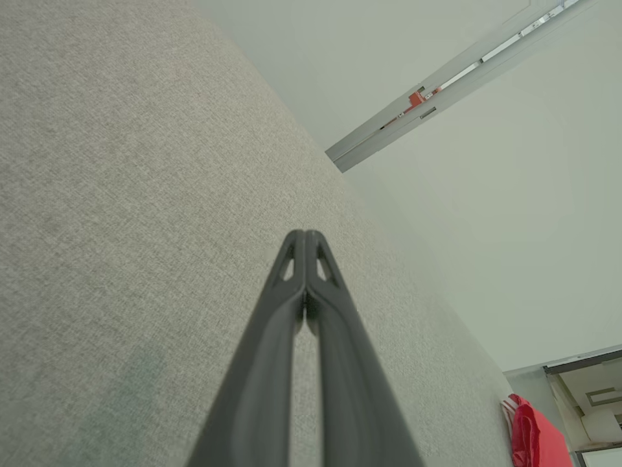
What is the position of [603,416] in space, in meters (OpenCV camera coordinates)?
(3.295, 2.067, 3.557)

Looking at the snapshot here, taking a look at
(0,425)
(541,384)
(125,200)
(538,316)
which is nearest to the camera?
(0,425)

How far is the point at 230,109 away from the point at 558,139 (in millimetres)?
704

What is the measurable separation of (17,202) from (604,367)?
4870mm

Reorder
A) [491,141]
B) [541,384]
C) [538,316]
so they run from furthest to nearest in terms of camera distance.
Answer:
[541,384] > [538,316] > [491,141]

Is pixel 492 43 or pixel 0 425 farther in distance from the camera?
pixel 492 43

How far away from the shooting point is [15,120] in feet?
0.461

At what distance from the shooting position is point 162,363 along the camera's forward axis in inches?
5.93

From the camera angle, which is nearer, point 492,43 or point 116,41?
point 116,41

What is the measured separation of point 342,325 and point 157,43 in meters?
0.289

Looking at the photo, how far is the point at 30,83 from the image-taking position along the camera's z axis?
153mm

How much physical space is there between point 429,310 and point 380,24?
20.61 inches

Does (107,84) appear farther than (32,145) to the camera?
Yes

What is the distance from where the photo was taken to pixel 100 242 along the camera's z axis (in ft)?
0.489

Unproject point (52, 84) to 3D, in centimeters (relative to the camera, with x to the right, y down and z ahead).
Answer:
(-14.5, -8.4, 16.3)

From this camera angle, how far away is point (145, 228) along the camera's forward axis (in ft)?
0.557

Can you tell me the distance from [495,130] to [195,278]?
2.334ft

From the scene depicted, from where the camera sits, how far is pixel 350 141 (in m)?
0.735

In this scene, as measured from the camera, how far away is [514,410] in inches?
19.78

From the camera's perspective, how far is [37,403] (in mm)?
112

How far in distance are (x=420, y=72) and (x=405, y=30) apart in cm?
8.4

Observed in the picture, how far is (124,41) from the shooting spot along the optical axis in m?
0.220

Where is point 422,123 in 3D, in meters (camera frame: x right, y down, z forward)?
(0.242, -0.239, 0.685)
